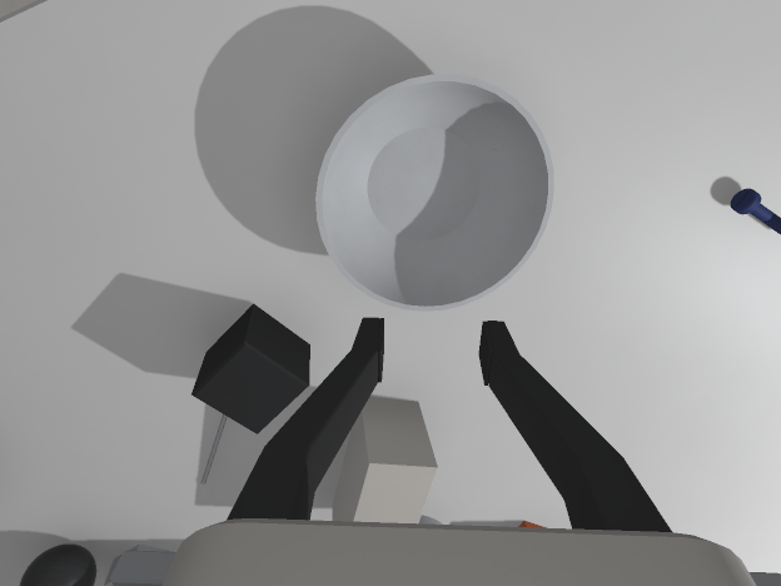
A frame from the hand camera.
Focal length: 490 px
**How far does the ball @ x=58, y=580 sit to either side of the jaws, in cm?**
Left: 22.6cm.

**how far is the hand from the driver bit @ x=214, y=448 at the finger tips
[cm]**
22.8cm.

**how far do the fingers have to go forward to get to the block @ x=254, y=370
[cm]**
6.4cm.

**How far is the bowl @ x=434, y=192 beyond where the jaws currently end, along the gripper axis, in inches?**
5.0in.

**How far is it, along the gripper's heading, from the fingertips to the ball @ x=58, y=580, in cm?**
3.6cm.

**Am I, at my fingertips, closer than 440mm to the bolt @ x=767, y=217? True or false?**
True.

